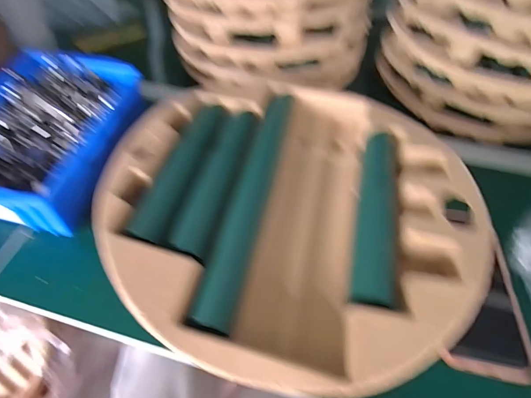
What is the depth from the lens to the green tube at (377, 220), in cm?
28.6
